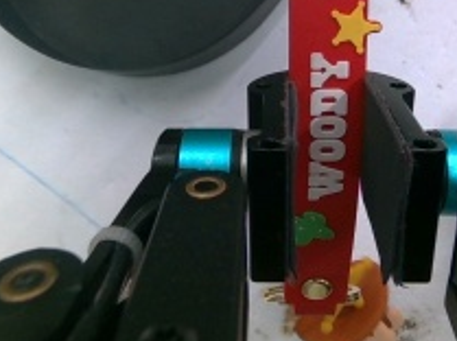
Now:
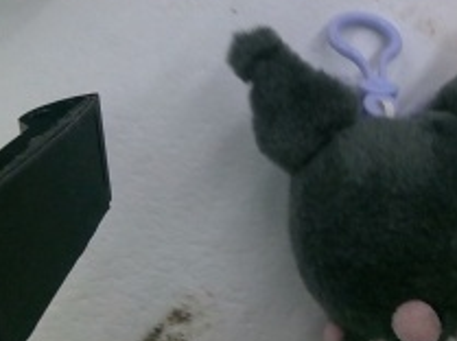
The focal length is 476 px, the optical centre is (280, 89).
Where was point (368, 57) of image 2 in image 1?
out of view
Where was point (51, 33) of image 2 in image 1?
hidden
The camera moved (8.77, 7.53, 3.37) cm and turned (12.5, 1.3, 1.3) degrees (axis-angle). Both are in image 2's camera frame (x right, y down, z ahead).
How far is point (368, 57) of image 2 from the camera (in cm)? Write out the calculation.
Same point in image 1: out of view, so can't triangulate
Depth by eye ~ 17.9 cm
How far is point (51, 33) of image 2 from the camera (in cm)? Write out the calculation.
Same point in image 1: hidden, so can't triangulate
Depth by eye ~ 18.1 cm
